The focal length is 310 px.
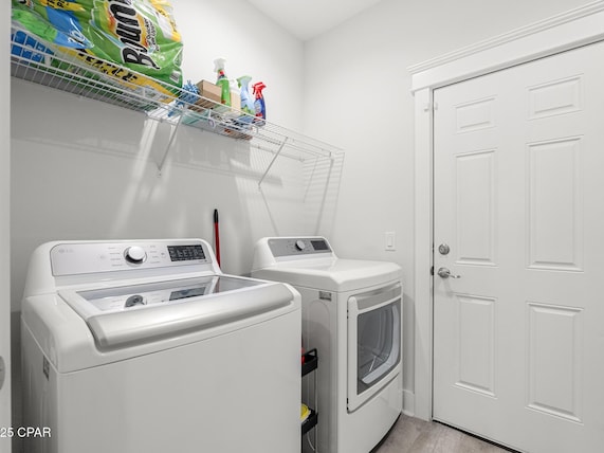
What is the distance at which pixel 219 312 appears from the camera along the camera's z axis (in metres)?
0.95

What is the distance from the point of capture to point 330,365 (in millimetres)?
1449

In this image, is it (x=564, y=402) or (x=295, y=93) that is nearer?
(x=564, y=402)

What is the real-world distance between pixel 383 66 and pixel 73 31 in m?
1.76

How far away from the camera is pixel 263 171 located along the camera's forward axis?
2.25 metres

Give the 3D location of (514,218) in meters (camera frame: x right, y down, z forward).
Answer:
(1.14, -0.04, 1.62)

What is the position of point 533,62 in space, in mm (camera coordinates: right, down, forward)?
(1201, -847, 1572)

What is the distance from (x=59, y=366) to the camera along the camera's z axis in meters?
0.69

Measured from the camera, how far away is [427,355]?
1.88 meters

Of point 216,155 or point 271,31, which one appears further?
point 271,31

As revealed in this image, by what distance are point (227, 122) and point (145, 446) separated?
4.91 ft

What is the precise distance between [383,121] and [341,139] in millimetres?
356

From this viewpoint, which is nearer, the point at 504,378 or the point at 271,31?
the point at 504,378

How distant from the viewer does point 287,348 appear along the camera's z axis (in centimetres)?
116

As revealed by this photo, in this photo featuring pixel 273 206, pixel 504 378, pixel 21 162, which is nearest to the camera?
pixel 21 162

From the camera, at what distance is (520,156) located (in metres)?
1.61

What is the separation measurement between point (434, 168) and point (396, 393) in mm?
1362

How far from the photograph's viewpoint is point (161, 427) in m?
0.81

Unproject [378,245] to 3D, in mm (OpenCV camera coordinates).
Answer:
(531, 128, 2146)

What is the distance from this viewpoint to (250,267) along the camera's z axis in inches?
83.5

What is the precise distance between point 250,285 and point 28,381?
736mm

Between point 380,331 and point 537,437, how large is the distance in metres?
0.91

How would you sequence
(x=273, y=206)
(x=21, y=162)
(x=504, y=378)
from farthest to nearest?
(x=273, y=206) > (x=504, y=378) > (x=21, y=162)
